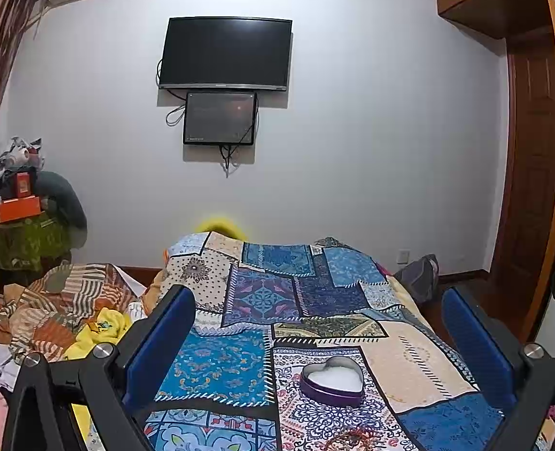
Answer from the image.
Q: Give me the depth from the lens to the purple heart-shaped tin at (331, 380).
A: 407 mm
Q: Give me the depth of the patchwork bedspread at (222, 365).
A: 473 mm
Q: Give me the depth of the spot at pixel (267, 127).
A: 1602 mm
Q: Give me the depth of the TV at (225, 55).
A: 1402 mm
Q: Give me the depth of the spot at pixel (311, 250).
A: 1092 mm
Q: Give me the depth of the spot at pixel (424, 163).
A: 1740 mm
